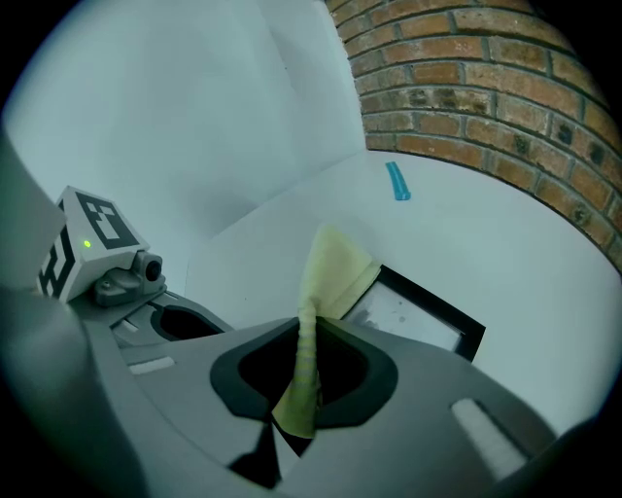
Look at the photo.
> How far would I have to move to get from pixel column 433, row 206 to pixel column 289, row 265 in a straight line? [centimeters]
About 22 centimeters apart.
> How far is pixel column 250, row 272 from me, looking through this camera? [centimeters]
Close to 19 centimeters.
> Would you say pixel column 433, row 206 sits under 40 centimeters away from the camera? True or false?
True
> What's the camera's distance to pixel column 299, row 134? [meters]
Roughly 0.32 meters.
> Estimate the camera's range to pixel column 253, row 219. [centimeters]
I'd say 30 centimeters.
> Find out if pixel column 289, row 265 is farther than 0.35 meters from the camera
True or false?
False
